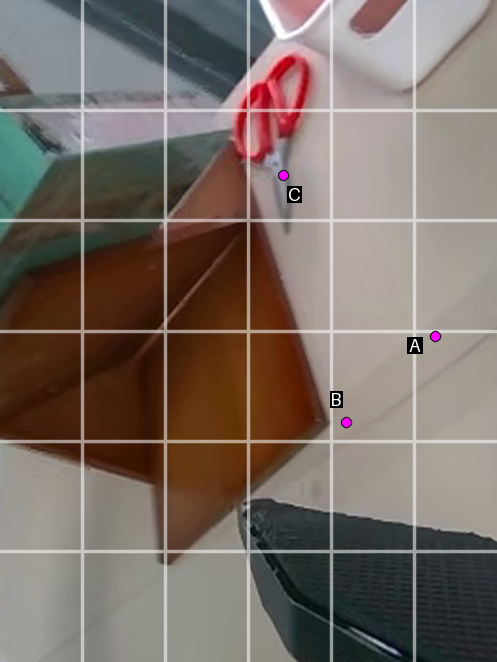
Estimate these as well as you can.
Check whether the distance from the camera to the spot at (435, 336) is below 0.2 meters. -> No
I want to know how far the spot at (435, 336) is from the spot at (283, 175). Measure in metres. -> Somewhere around 0.210 meters.
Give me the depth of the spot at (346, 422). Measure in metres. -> Looks like 0.401 meters.
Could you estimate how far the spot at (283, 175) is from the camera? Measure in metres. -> 0.535 meters.
